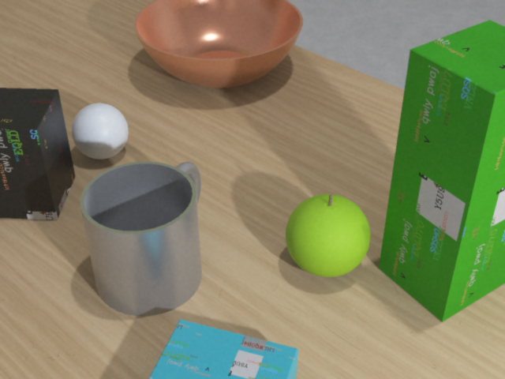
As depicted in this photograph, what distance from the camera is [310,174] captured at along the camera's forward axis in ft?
2.20

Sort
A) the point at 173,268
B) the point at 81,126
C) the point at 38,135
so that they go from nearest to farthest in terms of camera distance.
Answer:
the point at 173,268
the point at 38,135
the point at 81,126

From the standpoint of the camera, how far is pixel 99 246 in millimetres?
504

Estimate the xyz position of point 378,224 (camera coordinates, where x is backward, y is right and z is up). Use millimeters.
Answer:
(-616, 108, -30)

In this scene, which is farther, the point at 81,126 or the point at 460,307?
the point at 81,126

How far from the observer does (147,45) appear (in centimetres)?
74.8

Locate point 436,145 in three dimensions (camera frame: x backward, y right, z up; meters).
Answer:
(-0.465, 0.119, 0.028)

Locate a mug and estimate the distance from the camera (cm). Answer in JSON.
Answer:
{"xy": [149, 256], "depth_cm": 50.0}

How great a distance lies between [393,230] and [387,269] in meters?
0.04

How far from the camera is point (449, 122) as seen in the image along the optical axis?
44.8 centimetres

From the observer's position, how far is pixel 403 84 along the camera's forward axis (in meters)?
2.54

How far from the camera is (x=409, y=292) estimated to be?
550 mm

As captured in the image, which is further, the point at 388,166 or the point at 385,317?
the point at 388,166

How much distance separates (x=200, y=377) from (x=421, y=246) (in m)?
0.18

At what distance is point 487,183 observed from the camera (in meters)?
0.46

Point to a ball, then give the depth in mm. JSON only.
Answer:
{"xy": [99, 131], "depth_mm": 657}

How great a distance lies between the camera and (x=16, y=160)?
58.4 centimetres

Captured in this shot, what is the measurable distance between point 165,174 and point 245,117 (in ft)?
0.71

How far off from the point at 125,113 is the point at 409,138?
1.195 feet
